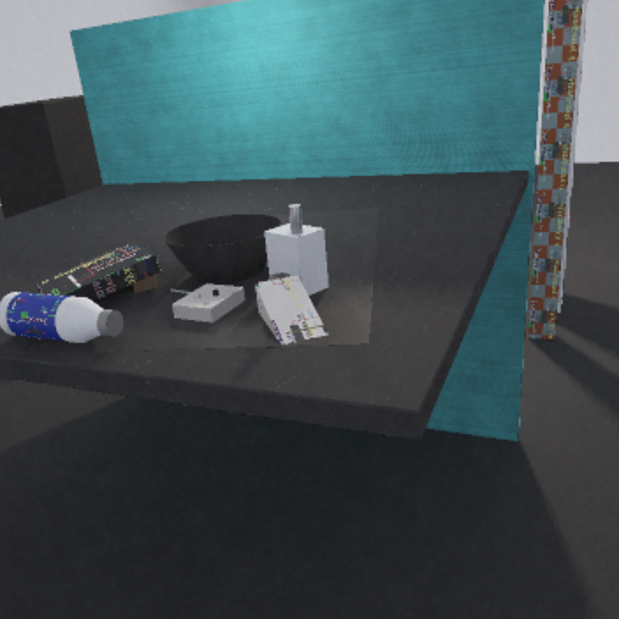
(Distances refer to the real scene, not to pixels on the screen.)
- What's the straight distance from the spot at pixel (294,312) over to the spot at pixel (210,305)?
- 109 mm
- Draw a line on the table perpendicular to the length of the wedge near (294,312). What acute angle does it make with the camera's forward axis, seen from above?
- 72°
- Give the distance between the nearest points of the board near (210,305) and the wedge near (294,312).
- 39 mm
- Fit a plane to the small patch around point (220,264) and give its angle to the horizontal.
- 62°
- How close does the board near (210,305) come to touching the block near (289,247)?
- 47 mm
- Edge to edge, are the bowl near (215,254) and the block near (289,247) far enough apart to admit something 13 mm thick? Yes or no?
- yes
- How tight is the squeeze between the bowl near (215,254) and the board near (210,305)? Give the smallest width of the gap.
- 32 mm
